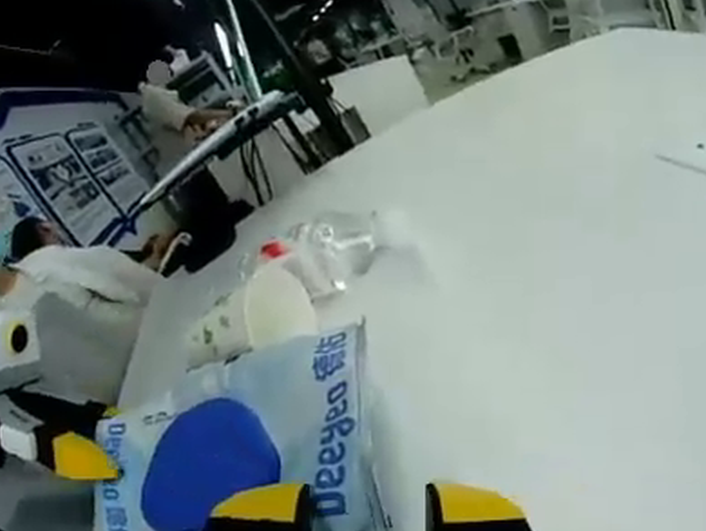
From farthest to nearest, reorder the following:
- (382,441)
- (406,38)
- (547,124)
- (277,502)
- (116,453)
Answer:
(406,38) > (547,124) > (116,453) > (382,441) > (277,502)

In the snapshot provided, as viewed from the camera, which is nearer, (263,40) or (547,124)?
(547,124)

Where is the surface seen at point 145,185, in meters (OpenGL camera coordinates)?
(-2.316, 0.956, -3.799)

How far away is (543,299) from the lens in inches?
7.53

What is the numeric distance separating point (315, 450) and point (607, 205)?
23.8 cm

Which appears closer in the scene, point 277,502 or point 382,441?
point 277,502

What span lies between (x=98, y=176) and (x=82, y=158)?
10.10 inches

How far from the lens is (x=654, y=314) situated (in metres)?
0.144

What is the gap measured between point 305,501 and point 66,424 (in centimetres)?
24.5

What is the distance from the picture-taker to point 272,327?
0.228 metres

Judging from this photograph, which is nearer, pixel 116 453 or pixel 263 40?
pixel 116 453

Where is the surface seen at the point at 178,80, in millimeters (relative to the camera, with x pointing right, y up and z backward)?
(-2172, 2386, -4060)

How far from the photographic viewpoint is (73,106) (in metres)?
2.974

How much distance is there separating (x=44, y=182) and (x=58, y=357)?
9.163ft

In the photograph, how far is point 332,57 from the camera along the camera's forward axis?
4599 millimetres

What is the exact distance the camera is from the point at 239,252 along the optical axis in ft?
1.653

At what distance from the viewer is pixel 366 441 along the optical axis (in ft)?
0.397

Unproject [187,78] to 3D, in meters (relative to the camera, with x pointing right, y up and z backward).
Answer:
(-2.054, 2.398, -4.080)

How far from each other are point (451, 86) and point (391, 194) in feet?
13.450

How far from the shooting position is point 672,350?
12.5cm

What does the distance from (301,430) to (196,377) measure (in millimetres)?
100

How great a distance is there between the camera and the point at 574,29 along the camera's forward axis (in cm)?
243.7

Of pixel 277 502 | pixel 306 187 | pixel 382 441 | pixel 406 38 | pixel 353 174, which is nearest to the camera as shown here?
pixel 277 502
